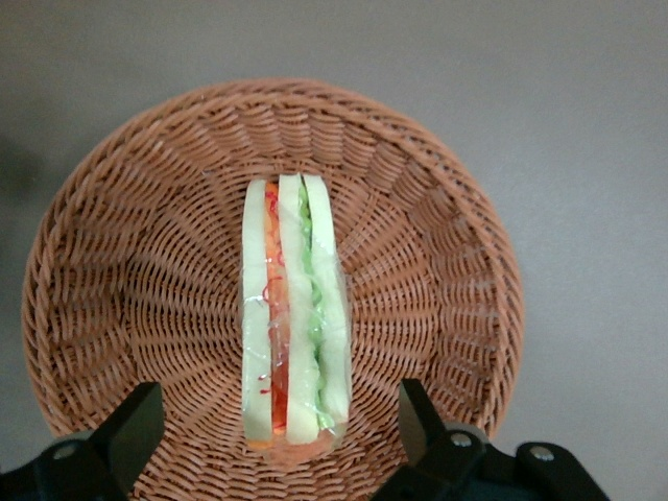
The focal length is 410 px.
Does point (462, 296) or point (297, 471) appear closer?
point (462, 296)

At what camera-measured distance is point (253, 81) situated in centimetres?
21.7

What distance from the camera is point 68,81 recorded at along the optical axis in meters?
0.27

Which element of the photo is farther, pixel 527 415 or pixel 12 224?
pixel 527 415

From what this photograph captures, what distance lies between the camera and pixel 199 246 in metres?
0.27

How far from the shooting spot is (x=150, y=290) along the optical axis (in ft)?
0.90

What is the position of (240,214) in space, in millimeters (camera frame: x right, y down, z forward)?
(-64, -27, 269)

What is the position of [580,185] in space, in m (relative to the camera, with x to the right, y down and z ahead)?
(0.174, -0.050, 0.287)

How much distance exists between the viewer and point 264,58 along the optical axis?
27.0cm

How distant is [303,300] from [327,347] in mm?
27

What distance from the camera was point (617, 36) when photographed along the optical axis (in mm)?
274

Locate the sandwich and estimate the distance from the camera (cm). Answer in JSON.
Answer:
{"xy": [291, 325], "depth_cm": 19.1}

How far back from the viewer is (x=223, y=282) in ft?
0.91

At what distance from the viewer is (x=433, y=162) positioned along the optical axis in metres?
0.22

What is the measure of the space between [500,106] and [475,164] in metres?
0.04

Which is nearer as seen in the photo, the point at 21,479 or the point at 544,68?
the point at 21,479

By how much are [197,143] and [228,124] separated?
22 mm

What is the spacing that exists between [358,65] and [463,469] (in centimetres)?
25.2

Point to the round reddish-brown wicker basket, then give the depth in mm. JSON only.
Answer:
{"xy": [115, 240], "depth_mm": 257}
